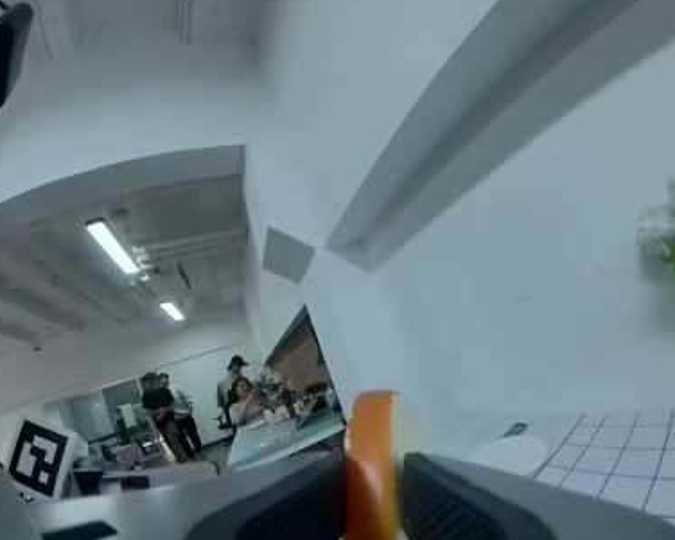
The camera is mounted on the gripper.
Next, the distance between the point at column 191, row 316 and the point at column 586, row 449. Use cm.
599.6 cm.
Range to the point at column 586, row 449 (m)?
0.282 m.
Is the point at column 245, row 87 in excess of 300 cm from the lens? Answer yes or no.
No.
